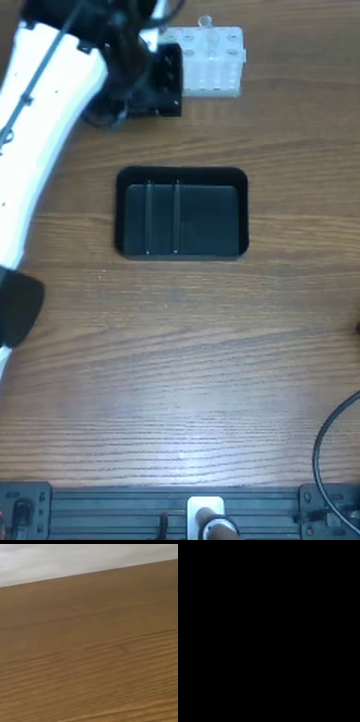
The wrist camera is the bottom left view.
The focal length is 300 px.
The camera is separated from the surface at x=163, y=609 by 501 mm.
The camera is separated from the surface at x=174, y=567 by 645 mm.
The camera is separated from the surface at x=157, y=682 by 359 mm.
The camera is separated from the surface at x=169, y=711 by 320 mm.
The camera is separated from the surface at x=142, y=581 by 599 mm.
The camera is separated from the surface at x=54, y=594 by 573 mm.
